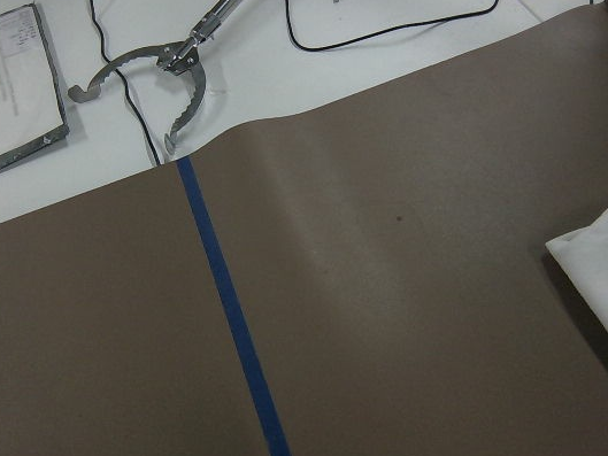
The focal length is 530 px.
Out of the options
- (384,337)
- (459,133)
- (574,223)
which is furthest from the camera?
(459,133)

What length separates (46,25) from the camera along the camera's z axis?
0.677 metres

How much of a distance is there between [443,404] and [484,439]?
0.084 feet

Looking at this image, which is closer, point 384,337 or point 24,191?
point 384,337

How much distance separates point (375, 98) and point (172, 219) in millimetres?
176

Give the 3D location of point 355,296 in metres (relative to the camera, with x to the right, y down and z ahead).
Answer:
(0.031, 0.042, 0.324)

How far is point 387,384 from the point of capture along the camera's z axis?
29.5 cm

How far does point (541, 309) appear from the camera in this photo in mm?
306

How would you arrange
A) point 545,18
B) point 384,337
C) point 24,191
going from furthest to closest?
point 545,18
point 24,191
point 384,337

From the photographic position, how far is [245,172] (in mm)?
381

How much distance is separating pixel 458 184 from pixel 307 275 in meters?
0.119

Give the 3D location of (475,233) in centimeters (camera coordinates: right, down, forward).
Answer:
(10.8, 0.4, 33.6)

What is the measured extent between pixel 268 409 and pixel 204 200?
0.151m

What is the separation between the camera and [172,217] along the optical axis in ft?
1.215

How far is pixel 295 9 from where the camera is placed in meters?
0.636

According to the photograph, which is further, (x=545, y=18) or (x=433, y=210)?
(x=545, y=18)

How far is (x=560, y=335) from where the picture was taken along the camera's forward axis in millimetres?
297

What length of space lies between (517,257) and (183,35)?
48.4 centimetres

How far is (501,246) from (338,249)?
10.1 centimetres

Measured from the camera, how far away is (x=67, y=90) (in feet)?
2.002

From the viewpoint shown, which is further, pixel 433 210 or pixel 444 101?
pixel 444 101

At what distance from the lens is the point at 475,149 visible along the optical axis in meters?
0.369

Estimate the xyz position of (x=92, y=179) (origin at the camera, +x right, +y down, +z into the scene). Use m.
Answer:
(-0.210, -0.048, 0.535)
